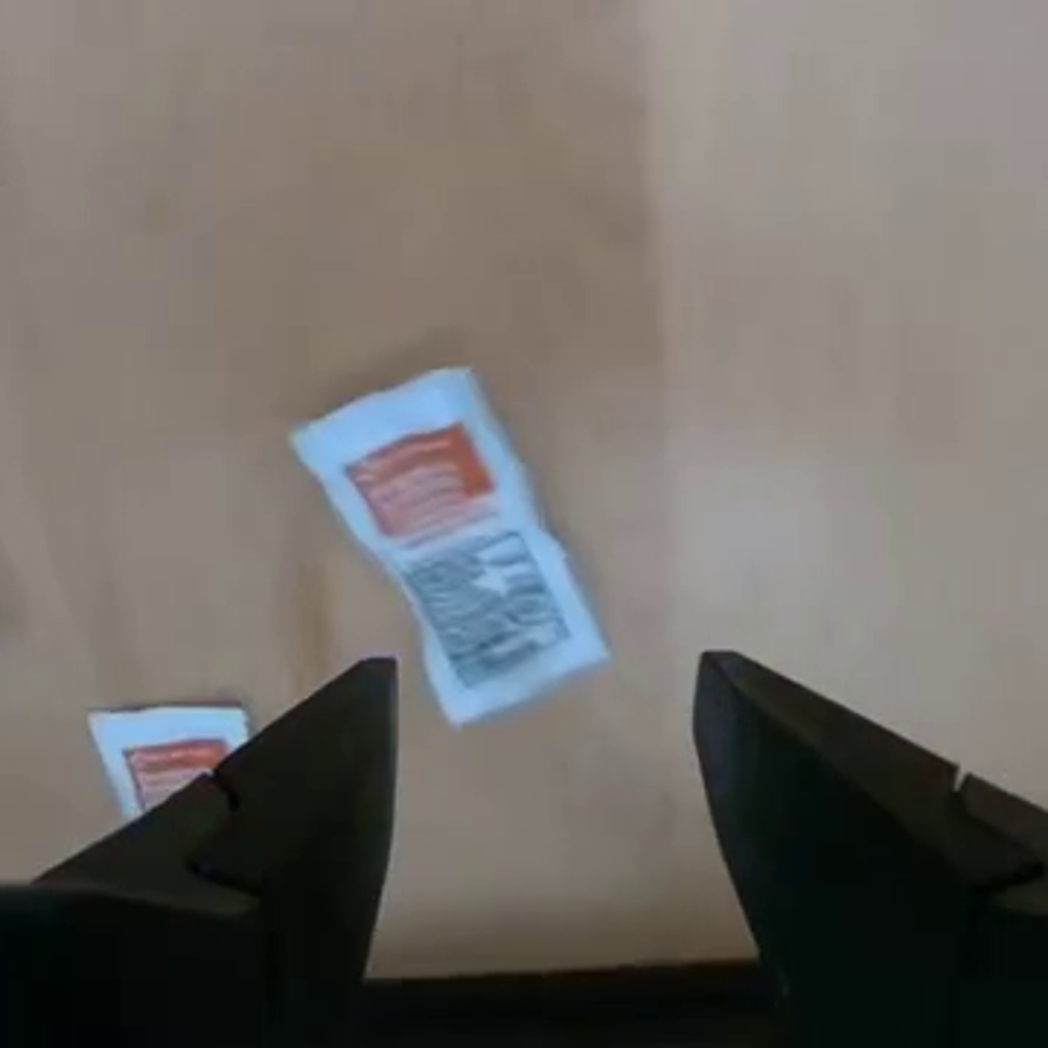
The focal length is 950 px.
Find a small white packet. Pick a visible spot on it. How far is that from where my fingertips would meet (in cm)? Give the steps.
Where the fingertips would meet: at (543, 688), depth ≈ 10.9 cm
Small white packet: at (406, 452), depth ≈ 15.6 cm
Forward = object depth - fingertip depth = 15.6 - 10.9 = 4.7 cm
Right of the fingertips ≈ -1.8 cm
Down from the fingertips ≈ -3.1 cm
Straight-line distance = sqrt(forward^2 + right^2 + down^2) = sqrt(4.7^2 + (-1.8)^2 + (-3.1)^2) = 5.9 cm
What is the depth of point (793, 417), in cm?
15.1
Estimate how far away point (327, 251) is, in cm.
14.4
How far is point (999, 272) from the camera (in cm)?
14.0
